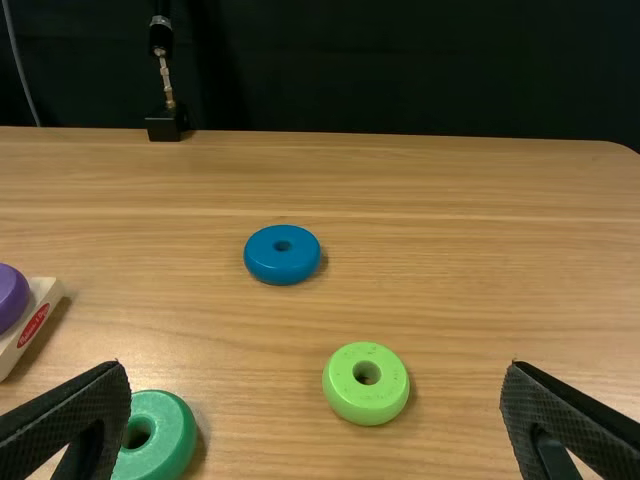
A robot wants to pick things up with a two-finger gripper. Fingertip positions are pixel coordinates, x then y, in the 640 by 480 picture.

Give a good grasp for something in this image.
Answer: [[306, 377], [423, 403]]

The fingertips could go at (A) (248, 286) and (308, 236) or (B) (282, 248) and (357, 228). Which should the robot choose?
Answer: A

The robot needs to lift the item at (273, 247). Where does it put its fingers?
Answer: [[233, 261], [330, 257]]

